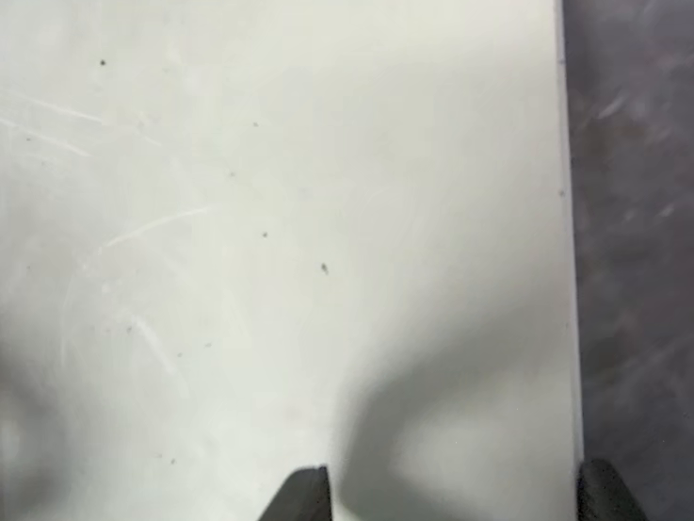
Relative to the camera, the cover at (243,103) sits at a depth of 117 mm.
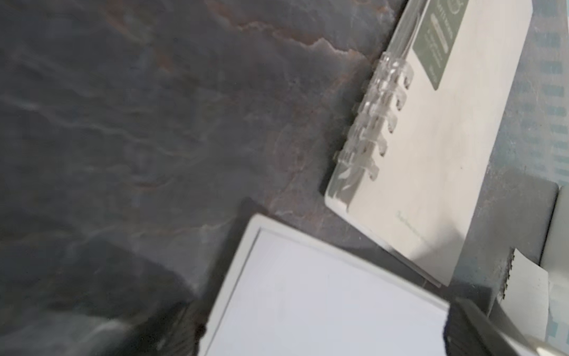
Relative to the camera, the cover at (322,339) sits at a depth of 147 mm.
